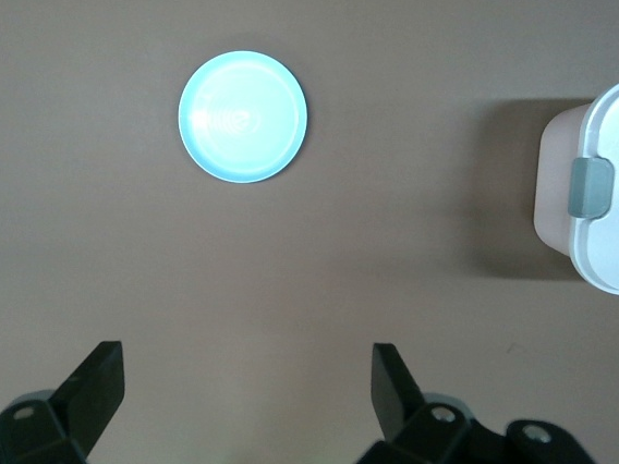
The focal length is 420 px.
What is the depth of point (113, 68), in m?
0.625
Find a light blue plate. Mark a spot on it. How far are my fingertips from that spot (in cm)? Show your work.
Where the fingertips would meet: pixel (247, 366), depth ≈ 16.4 cm
Light blue plate: pixel (242, 110), depth ≈ 61.1 cm
Ahead = object depth - fingertip depth = 61.1 - 16.4 = 44.7 cm
Right of the fingertips ≈ -3.5 cm
Down from the fingertips ≈ -20.2 cm
Total distance = sqrt(ahead^2 + right^2 + down^2) = sqrt(44.7^2 + (-3.5)^2 + (-20.2)^2) = 49.2 cm
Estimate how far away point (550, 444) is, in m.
0.092
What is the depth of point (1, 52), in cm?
63.5
